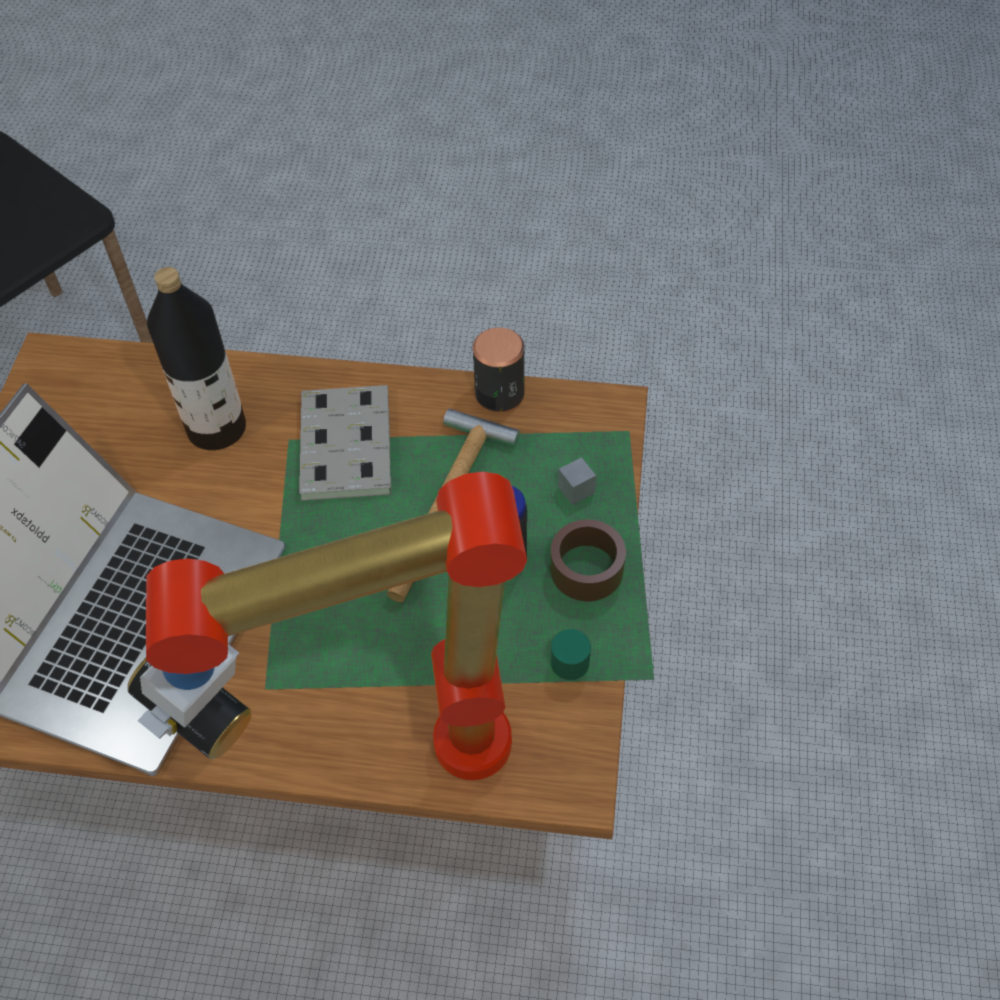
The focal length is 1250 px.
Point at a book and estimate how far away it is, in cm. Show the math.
Pixel: (345, 443)
Edges: (300, 444), (389, 441)
Span in the image = sqrt((389 - 300)^2 + (444 - 441)^2) = 89 px
True span: about 12.8 cm
Depth = focal length * true span / span in the image = 1250 * 12.8 / 89 = 179.8 cm
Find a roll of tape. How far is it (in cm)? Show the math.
Pixel: (592, 538)
Edges: (588, 520), (588, 600)
Span in the image = 600 - 520 = 80 px
True span: about 10.8 cm
Depth = focal length * true span / span in the image = 1250 * 10.8 / 80 = 168.8 cm
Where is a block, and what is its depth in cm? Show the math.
Pixel: (576, 481)
Edges: (568, 464), (585, 497)
Span in the image = sqrt((585 - 568)^2 + (497 - 464)^2) = 37 px
True span: about 5.3 cm
Depth = focal length * true span / span in the image = 1250 * 5.3 / 37 = 179.1 cm
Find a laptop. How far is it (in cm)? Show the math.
Pixel: (87, 583)
Edges: (7, 719), (136, 493)
Span in the image = sqrt((136 - 7)^2 + (719 - 493)^2) = 260 px
True span: about 35.7 cm
Depth = focal length * true span / span in the image = 1250 * 35.7 / 260 = 171.6 cm
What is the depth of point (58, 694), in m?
1.576
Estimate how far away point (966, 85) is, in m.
3.307
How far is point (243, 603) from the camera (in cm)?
111.4
